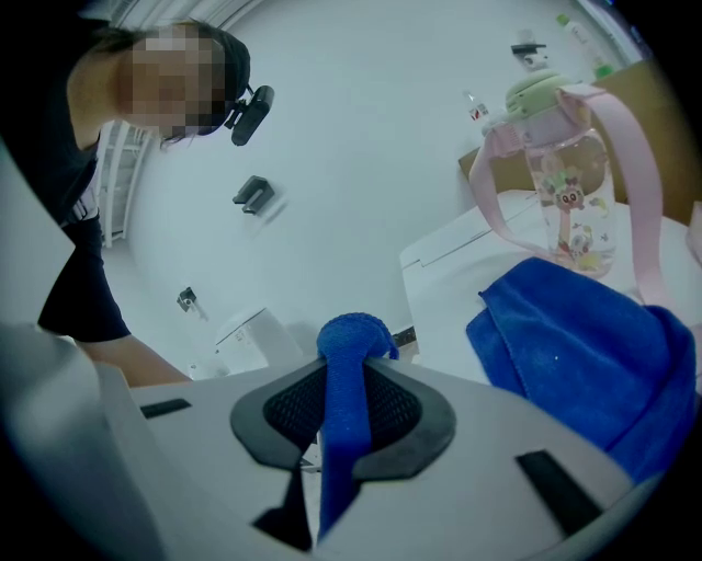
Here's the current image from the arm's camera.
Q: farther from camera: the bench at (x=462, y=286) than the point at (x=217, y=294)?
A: No
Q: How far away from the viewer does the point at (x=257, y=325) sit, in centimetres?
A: Around 65.5 cm
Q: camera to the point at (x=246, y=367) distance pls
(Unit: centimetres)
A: Around 67.1 cm
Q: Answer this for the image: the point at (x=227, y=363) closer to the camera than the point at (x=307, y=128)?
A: No
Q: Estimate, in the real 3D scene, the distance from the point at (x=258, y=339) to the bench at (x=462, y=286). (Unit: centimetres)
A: Around 73.0 cm
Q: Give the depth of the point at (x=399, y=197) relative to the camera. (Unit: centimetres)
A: Around 62.4 cm
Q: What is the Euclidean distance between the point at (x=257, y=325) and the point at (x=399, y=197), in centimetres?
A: Around 81.5 cm
